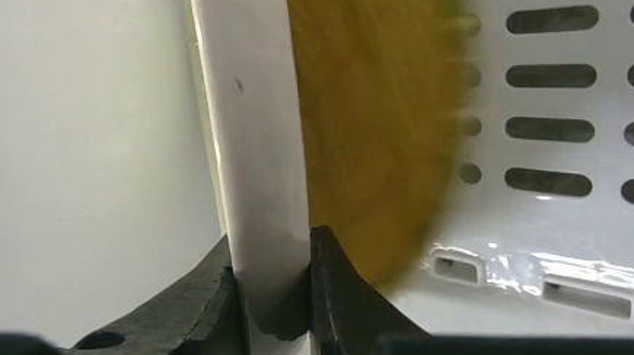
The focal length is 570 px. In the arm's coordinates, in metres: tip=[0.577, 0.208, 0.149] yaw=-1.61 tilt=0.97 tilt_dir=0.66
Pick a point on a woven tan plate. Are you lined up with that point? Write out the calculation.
Woven tan plate: pixel (386, 95)
Spot straight below the gripper: (469, 175)
Error right in the image ≈ -0.018 m
Error up in the image ≈ 0.031 m
Image right, in the arm's axes = (cos(yaw), sin(yaw)) = (cos(-1.61), sin(-1.61)) = (-0.039, -0.999)
Image up, in the arm's axes = (-sin(yaw), cos(yaw)) = (0.999, -0.039)
Move = error right · image right + error up · image up = -0.018 · (-0.039, -0.999) + 0.031 · (0.999, -0.039) = (0.032, 0.017) m
New position = tip + move = (0.577, 0.208) + (0.032, 0.017) = (0.609, 0.225) m
Distance to move = √(0.032² + 0.017²) = 0.036 m
Lined up (within 0.02 m)? 0.036 ≥ 0.02, so no
